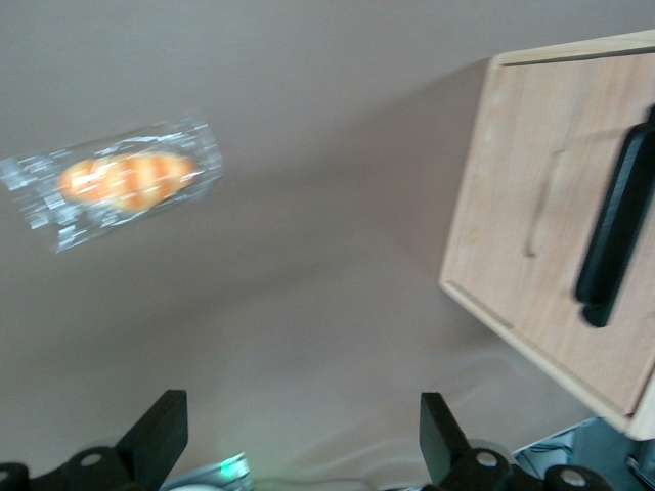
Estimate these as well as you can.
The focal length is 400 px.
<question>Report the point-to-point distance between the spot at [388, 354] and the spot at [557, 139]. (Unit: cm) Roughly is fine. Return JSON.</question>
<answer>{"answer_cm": 40}</answer>
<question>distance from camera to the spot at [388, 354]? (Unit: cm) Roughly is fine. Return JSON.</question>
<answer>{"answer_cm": 65}</answer>
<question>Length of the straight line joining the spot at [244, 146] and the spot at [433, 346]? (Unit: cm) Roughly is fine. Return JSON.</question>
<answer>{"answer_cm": 45}</answer>
